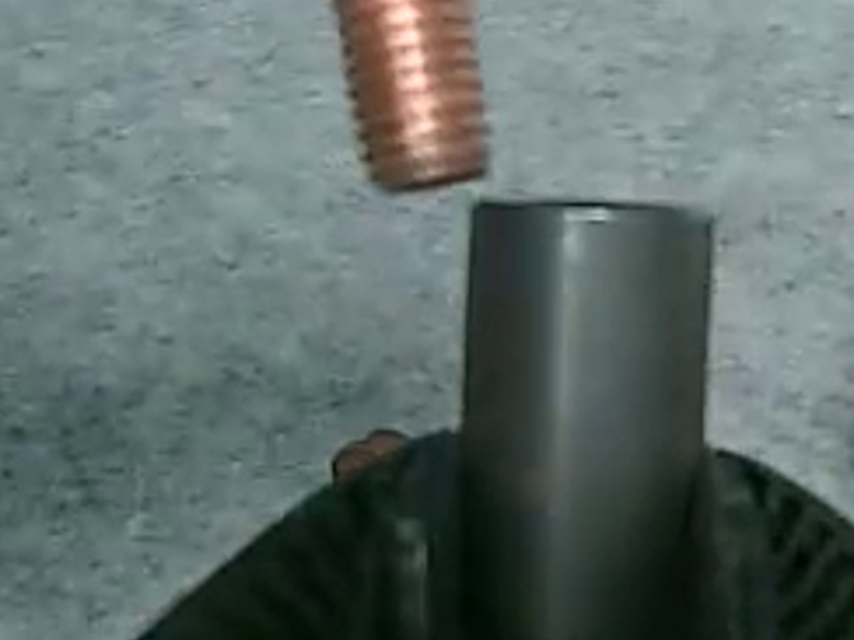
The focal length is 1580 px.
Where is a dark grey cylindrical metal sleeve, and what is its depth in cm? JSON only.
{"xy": [593, 295], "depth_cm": 10.6}
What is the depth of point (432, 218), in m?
0.407
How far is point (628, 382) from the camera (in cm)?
10.7
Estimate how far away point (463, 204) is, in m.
0.411
